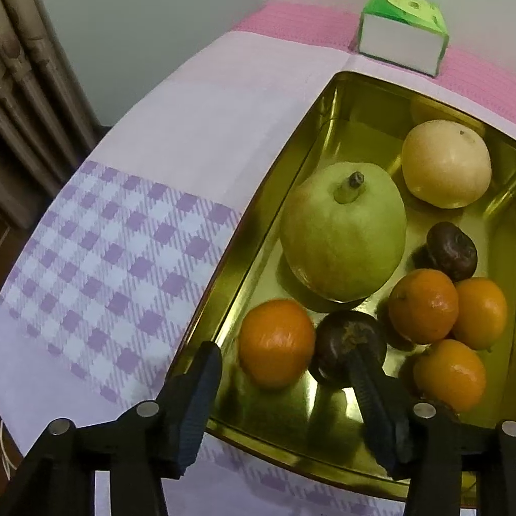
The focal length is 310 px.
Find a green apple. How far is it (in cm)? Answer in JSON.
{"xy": [343, 223], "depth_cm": 12.1}
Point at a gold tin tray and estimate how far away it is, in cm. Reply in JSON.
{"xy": [306, 429], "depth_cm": 14.2}
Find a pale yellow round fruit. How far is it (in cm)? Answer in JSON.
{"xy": [444, 159], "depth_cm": 16.5}
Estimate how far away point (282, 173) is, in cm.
16.2
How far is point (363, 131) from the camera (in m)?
0.226
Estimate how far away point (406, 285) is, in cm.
14.4
